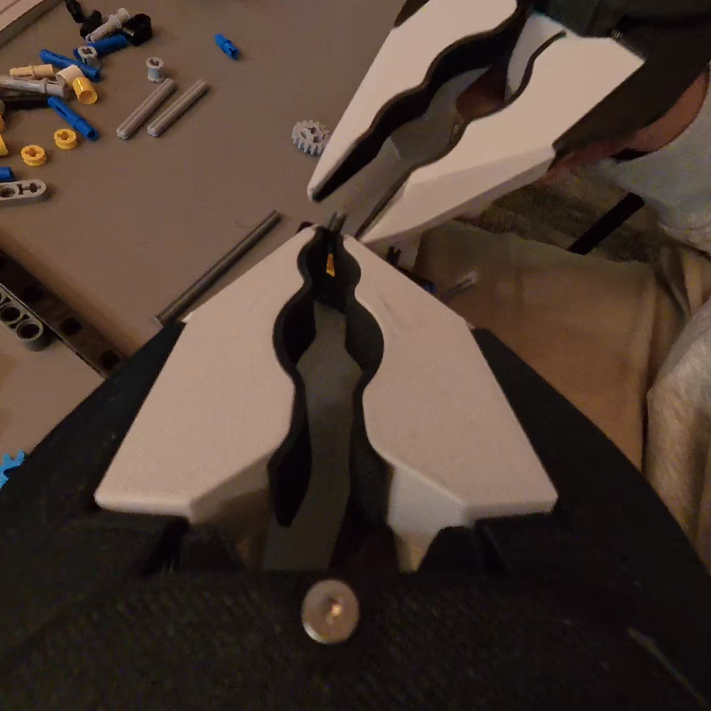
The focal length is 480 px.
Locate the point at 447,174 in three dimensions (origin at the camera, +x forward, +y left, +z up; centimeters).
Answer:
(13.8, -2.8, 5.6)

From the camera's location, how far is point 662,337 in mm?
264

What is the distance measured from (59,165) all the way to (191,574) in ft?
0.564

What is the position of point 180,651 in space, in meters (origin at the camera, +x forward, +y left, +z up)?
(0.052, 0.017, -0.028)

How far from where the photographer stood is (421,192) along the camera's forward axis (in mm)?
140

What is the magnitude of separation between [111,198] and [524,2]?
6.44 inches

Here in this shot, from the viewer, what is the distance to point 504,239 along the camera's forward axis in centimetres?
24.6

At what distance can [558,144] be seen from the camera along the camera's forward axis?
0.136 metres

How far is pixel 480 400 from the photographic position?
8.3cm

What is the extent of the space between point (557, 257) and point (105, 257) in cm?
22.4

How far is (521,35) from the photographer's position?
0.164m

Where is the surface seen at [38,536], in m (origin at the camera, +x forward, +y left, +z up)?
(0.064, 0.040, -0.021)

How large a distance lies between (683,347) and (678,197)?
0.079 meters

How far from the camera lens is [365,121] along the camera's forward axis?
0.469ft

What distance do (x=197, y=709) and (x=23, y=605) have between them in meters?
0.025

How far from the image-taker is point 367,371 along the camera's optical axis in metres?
0.107

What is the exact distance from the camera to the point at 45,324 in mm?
139
